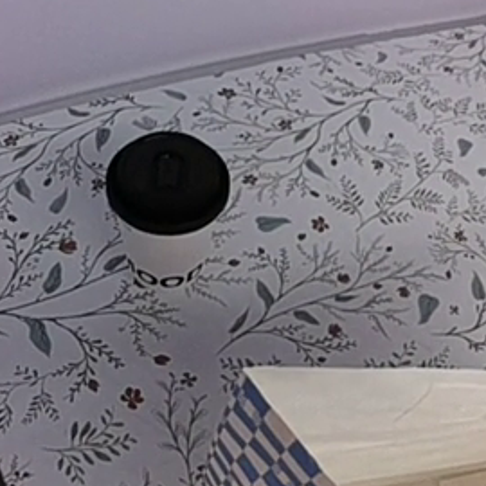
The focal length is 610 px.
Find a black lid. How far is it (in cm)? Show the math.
Location: (168, 184)
Edge pixels: (107, 183), (229, 183)
Size in the image = 229 - 107 = 122 px
True size ≈ 8.6 cm
Distance from the camera = focal length × true size / size in the image = 610 × 8.6 / 122 = 43.0 cm
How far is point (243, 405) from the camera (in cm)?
18.8
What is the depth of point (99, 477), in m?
0.392
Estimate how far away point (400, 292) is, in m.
0.530
